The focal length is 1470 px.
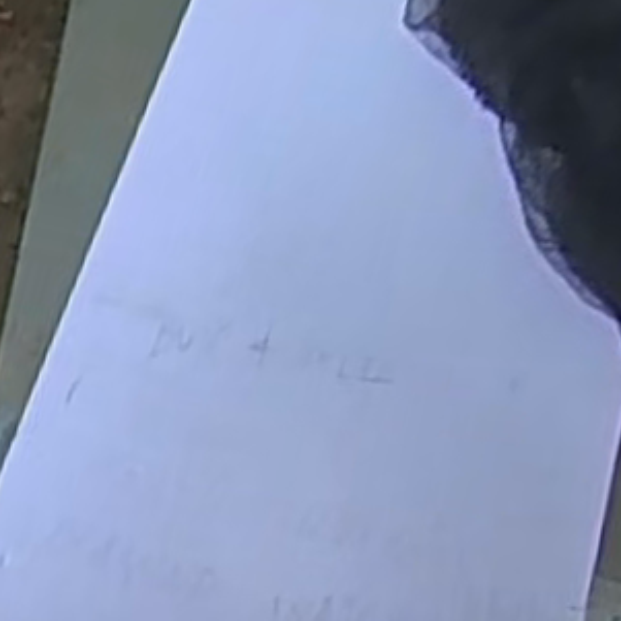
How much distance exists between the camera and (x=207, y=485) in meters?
0.493

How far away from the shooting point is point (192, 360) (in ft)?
1.697

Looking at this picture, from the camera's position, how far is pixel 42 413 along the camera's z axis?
1.677 ft

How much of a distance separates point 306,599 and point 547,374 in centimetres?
11.3

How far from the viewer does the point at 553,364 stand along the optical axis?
504 mm

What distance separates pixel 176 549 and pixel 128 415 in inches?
2.10

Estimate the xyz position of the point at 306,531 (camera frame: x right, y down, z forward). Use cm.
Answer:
(-0.1, 7.3, 48.2)

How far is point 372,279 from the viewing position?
0.525 m

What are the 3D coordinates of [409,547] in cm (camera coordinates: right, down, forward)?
(3.2, 7.7, 47.6)

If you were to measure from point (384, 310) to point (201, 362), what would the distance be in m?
0.067

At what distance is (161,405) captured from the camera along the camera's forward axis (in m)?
0.509

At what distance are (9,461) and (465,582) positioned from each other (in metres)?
0.160

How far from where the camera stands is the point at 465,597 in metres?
0.466

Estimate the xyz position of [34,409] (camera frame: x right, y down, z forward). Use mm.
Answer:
(-97, 35, 511)

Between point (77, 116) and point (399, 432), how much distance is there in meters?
0.197

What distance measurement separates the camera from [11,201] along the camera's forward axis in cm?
153.8

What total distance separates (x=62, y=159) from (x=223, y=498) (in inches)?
6.68

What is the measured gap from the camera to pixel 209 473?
495mm
